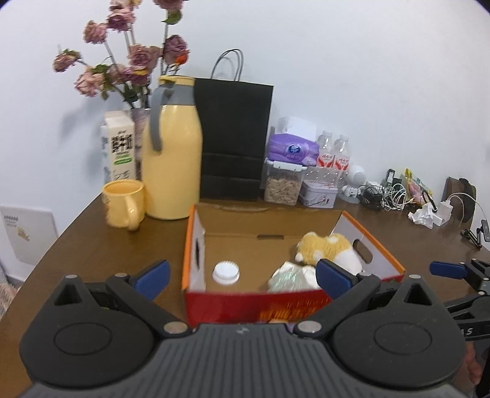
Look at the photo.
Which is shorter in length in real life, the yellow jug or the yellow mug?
the yellow mug
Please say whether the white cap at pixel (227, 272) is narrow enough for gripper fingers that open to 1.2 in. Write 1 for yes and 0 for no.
0
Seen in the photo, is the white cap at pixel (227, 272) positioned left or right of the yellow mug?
right
